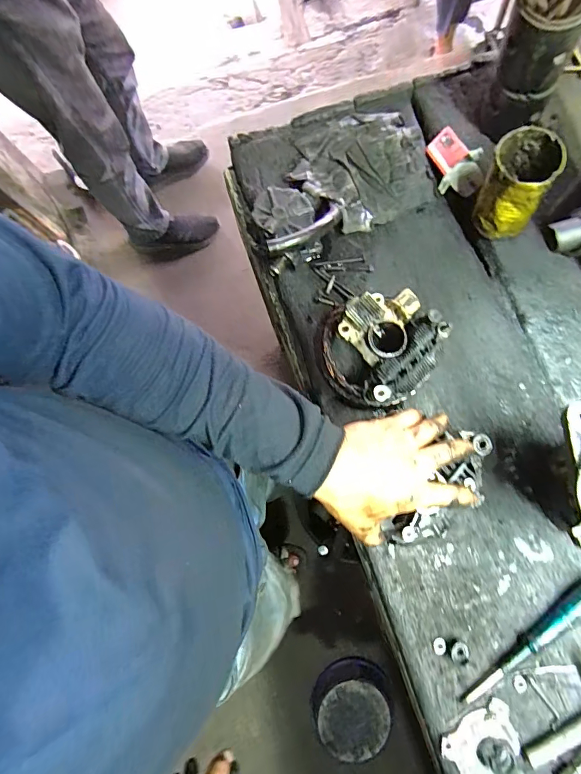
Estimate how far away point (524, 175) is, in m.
0.475
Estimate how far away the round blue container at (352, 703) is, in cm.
110.5
